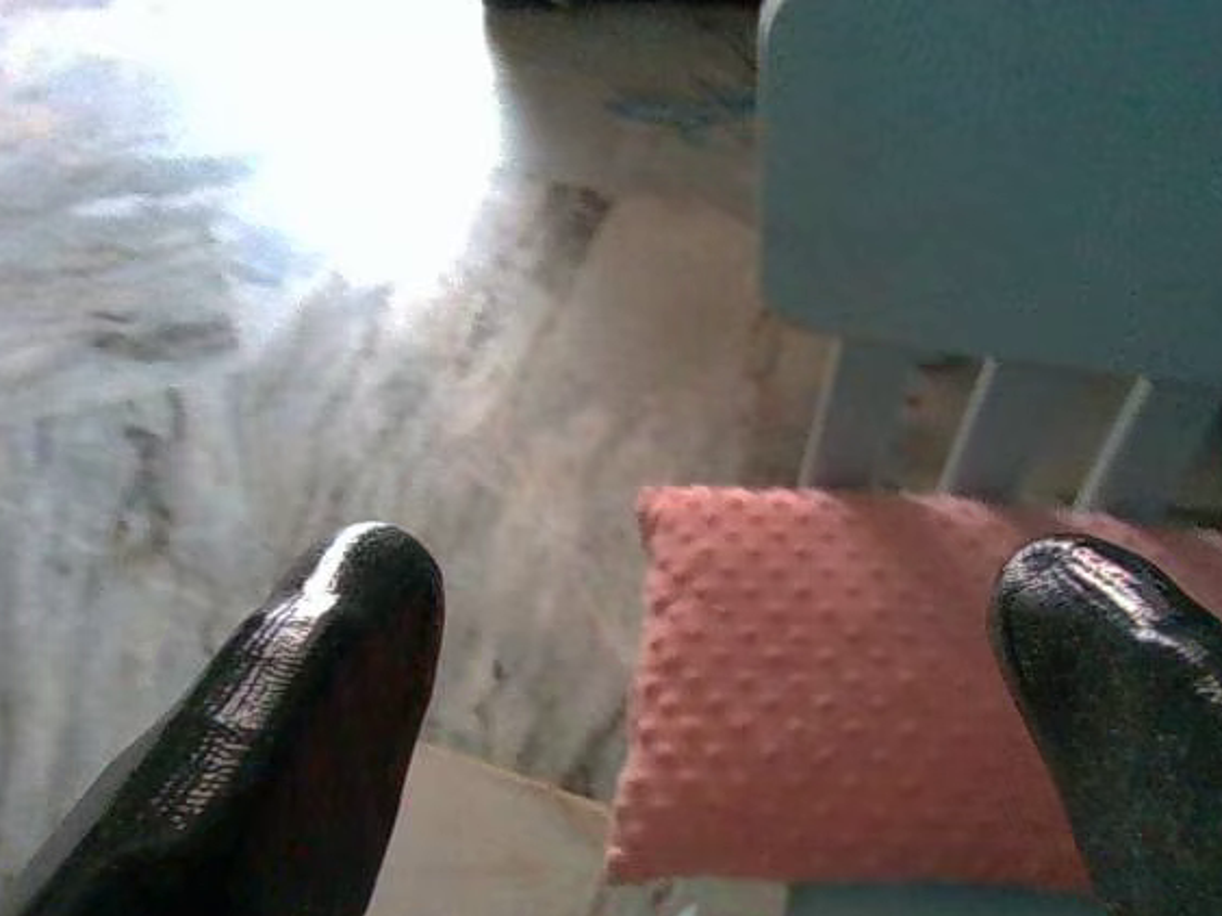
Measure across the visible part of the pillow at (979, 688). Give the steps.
True size ≈ 22.3 cm
Edges: (976, 883), (982, 505)
Size in pixels = √((982 - 976)² + (883 - 505)²) = 378 px
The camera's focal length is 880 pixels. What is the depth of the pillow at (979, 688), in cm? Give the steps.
Depth = focal length · true size / size in pixels = 880 · 22.3 / 378 = 51.9 cm
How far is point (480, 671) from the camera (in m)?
0.884
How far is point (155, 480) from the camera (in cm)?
99.9
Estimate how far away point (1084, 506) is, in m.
0.584
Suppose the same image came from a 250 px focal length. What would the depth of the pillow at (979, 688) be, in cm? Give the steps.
Depth = focal length · true size / size in pixels = 250 · 22.3 / 378 = 14.7 cm
